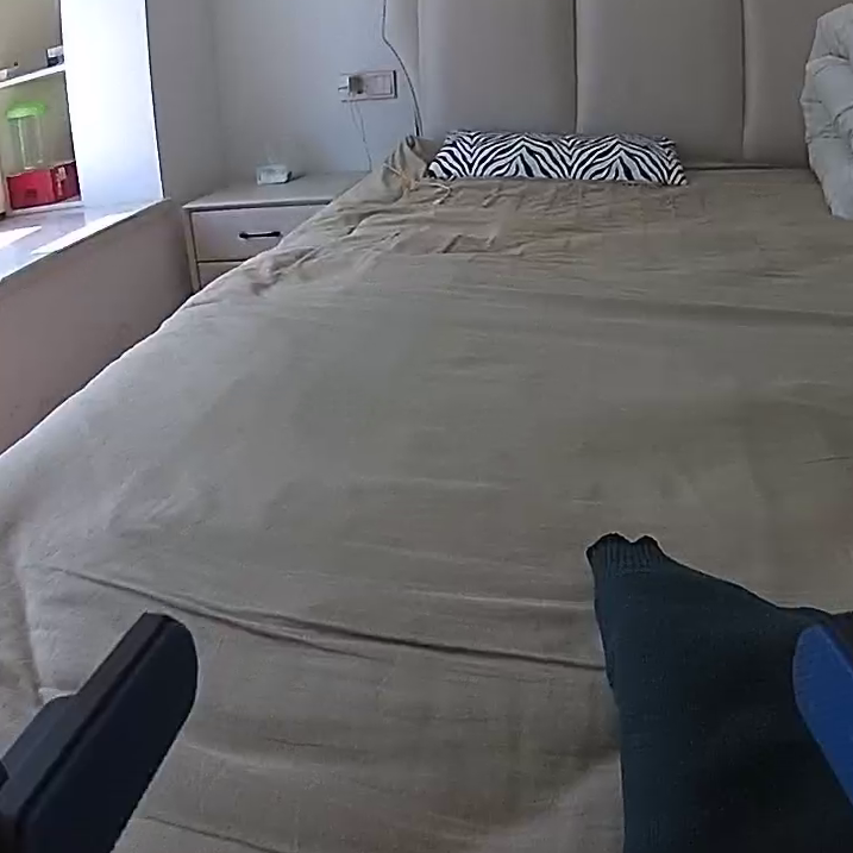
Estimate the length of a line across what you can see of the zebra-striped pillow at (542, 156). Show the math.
Actual size: about 54.2 cm
Edges: (437, 154), (680, 160)
Size in the image = sqrt((680 - 437)^2 + (160 - 154)^2) = 243 px
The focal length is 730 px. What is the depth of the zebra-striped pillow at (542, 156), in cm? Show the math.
Depth = focal length * actual size / size in the image = 730 * 54.2 / 243 = 162.8 cm
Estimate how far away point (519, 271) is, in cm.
89.9
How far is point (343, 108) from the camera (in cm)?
216.1
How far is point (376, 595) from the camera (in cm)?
37.0
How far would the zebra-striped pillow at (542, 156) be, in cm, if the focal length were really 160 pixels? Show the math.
Depth = focal length * actual size / size in the image = 160 * 54.2 / 243 = 35.7 cm
